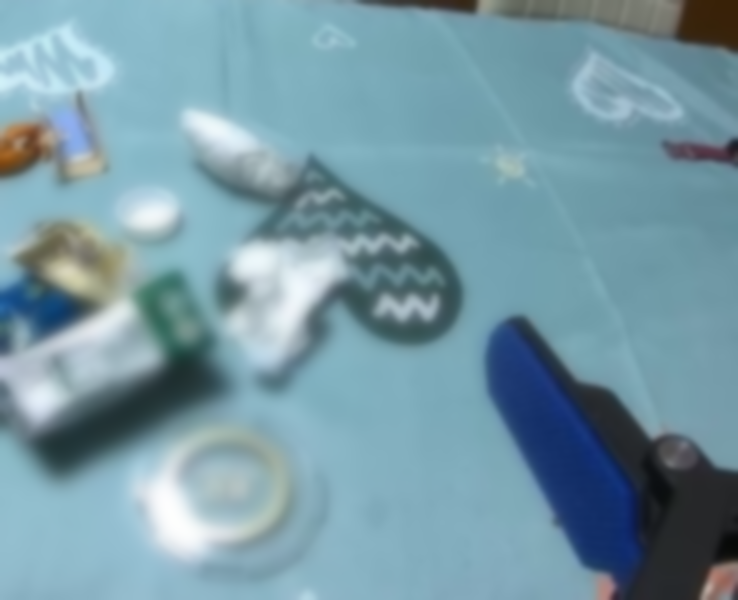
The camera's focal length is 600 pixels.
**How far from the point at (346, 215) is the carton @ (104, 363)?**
Around 20.5 cm

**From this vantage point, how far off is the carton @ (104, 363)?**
Around 24.4 cm

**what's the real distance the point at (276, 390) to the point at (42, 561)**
Around 14.6 cm

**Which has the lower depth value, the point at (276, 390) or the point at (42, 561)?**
The point at (42, 561)

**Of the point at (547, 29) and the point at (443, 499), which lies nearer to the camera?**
The point at (443, 499)

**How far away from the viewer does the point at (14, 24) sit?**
Around 50.1 cm

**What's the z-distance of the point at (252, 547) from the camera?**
Around 25.4 cm

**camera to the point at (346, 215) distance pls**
Around 40.2 cm

